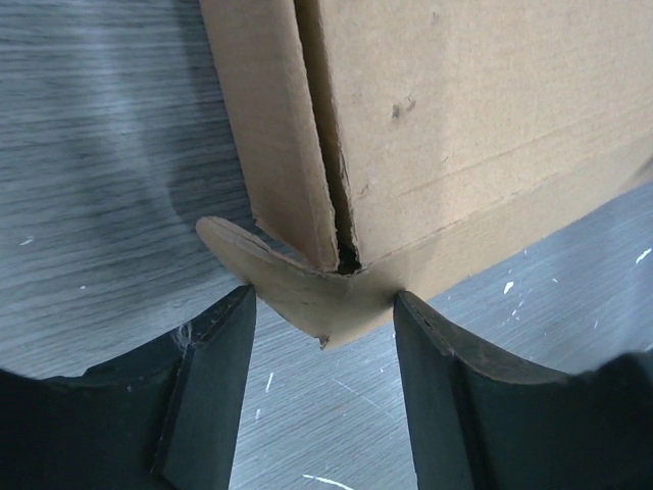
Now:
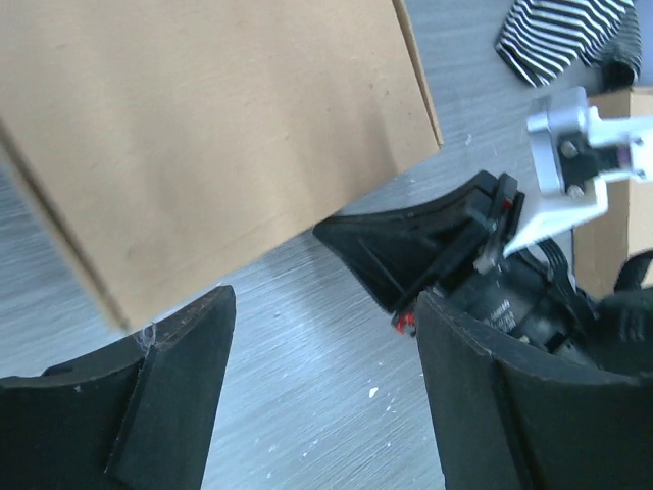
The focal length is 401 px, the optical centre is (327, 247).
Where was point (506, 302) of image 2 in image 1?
out of view
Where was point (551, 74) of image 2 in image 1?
out of view
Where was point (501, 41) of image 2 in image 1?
out of view
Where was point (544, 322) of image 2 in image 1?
out of view
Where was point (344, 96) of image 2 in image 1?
out of view
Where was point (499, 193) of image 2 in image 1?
moved
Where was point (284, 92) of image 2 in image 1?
out of view
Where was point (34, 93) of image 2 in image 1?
out of view
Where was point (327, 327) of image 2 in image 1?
hidden
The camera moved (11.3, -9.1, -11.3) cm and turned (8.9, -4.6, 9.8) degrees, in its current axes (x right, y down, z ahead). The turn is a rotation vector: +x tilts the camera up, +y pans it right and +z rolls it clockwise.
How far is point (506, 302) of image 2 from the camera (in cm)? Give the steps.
In image 1: out of view, so can't triangulate
Depth: about 22.2 cm
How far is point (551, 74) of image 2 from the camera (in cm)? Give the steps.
In image 1: out of view, so can't triangulate
Depth: about 44.0 cm
